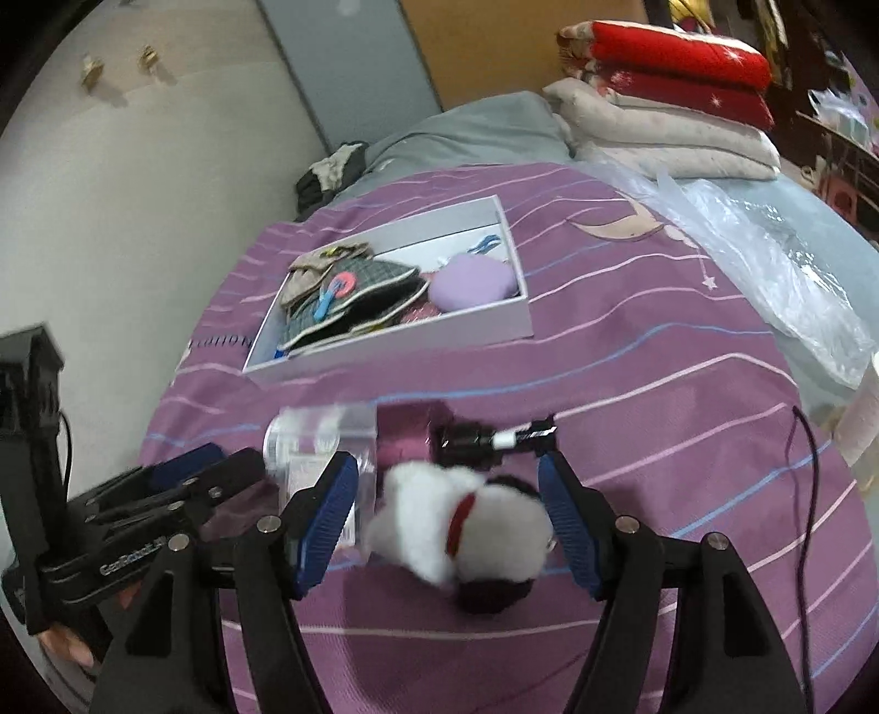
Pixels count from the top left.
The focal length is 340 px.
Operator: Does a 4 in opening suffice to grasp the lilac pouch located at (471,281) across its width?
Robot: Yep
Operator: I want to know how far the lilac pouch located at (471,281) is from the camera.
Robot: 9.8 in
Operator: please estimate depth for the purple striped bedspread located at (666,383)
Robot: 6.4 in
Operator: Depth check: which is nearer the camera, the green plaid pouch located at (385,288) or the white plush toy?
Robot: The white plush toy
Operator: how far away is the lilac pouch located at (471,281) from the white plush toy located at (462,529)
Robot: 7.1 in
